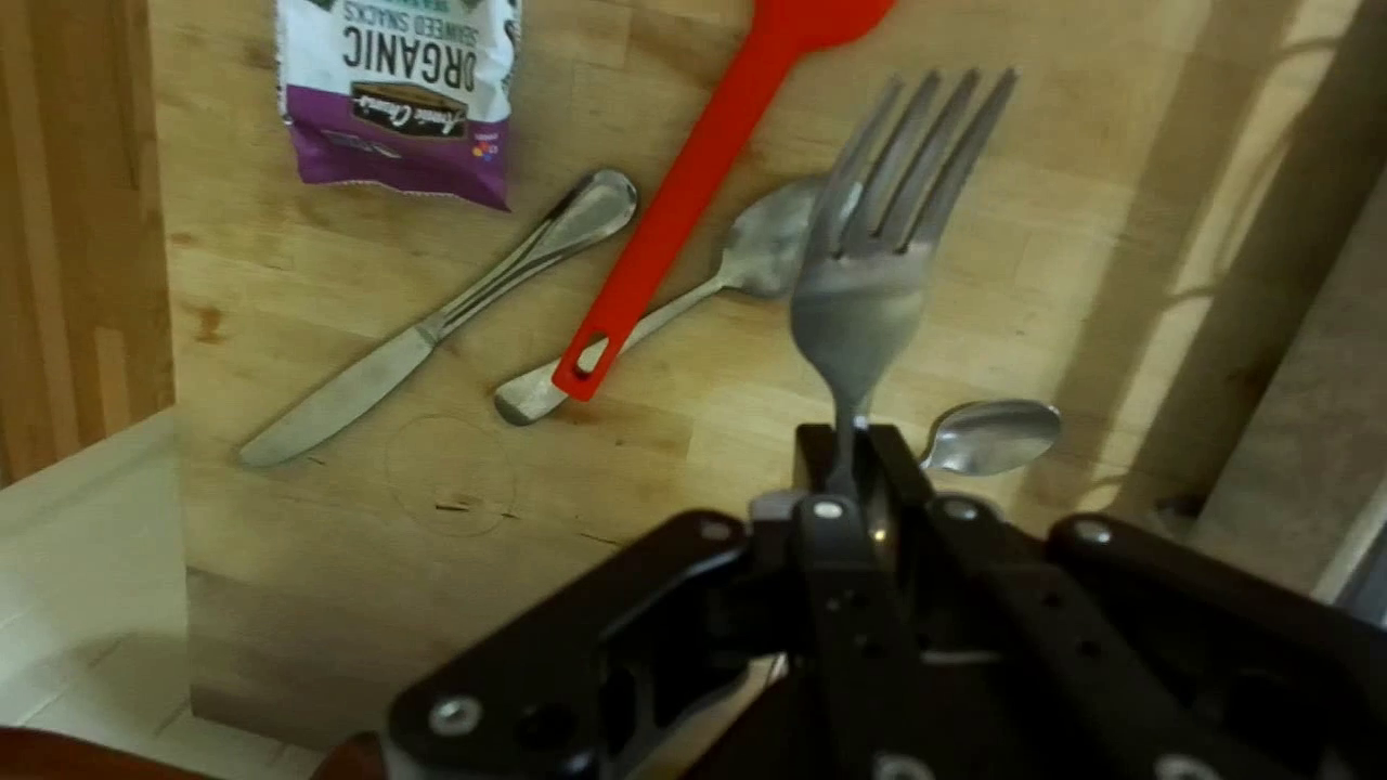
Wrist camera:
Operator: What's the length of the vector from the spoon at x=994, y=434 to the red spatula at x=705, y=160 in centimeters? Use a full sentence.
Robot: The direct distance between the spoon at x=994, y=434 and the red spatula at x=705, y=160 works out to 16.6 centimetres.
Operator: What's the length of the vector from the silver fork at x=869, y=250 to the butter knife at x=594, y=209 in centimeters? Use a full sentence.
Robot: The direct distance between the silver fork at x=869, y=250 and the butter knife at x=594, y=209 works out to 20.4 centimetres.
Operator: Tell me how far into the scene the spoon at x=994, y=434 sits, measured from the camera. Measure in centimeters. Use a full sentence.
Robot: Seen from the camera, the spoon at x=994, y=434 lies at a depth of 33.9 centimetres.
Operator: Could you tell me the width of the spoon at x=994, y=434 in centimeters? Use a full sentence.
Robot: The breadth of the spoon at x=994, y=434 is about 3.3 centimetres.
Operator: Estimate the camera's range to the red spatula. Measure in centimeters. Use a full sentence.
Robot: The z-distance from the camera to the red spatula is 31.0 centimetres.
